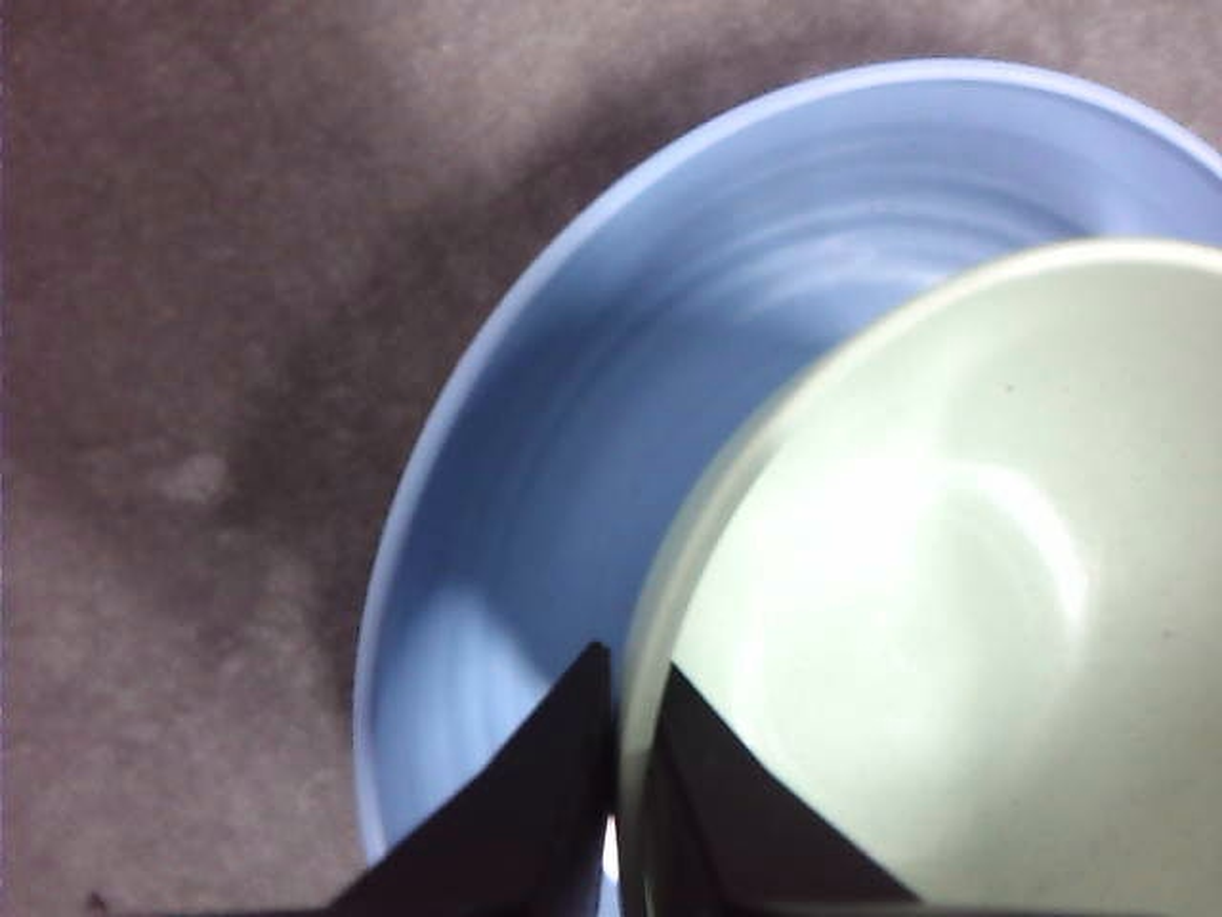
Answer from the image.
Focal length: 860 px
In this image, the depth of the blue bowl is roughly 146 mm.
